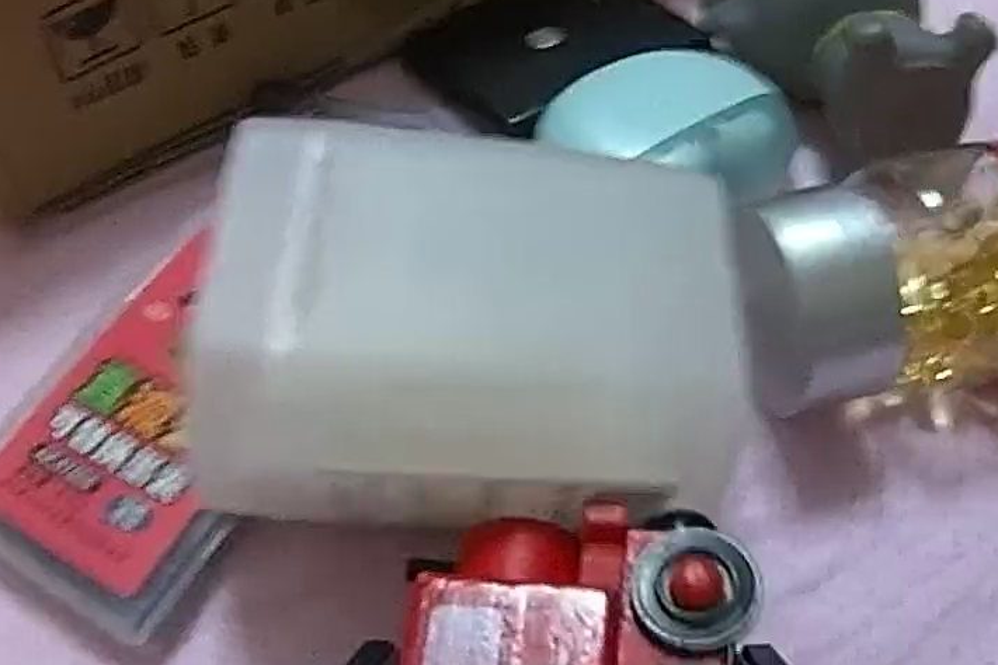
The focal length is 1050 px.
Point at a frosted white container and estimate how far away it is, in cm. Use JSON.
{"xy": [430, 328], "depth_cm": 14.8}
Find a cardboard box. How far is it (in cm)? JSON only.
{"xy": [103, 4], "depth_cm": 19.7}
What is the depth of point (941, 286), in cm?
16.9
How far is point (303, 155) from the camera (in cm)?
15.9
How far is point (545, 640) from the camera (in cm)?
13.6
